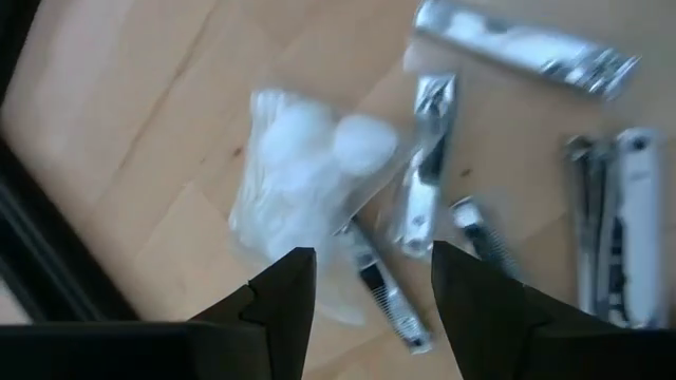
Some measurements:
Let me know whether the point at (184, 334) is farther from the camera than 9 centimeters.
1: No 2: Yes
1: No
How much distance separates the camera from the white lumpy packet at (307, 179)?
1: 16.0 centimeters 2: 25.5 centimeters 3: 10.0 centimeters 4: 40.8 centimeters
1: 16.0 centimeters
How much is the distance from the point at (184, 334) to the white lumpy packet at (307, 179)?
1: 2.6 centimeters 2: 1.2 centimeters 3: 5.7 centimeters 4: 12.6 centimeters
4: 12.6 centimeters
